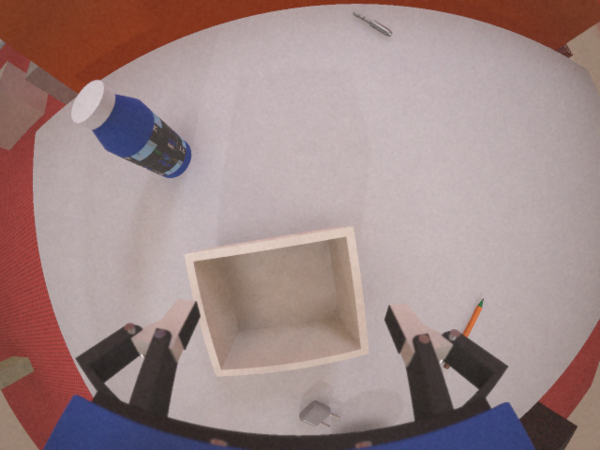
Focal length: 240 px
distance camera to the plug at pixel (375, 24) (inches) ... 9.3
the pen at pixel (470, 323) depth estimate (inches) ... 9.3
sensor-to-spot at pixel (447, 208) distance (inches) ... 9.6
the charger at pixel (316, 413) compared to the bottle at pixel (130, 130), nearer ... bottle
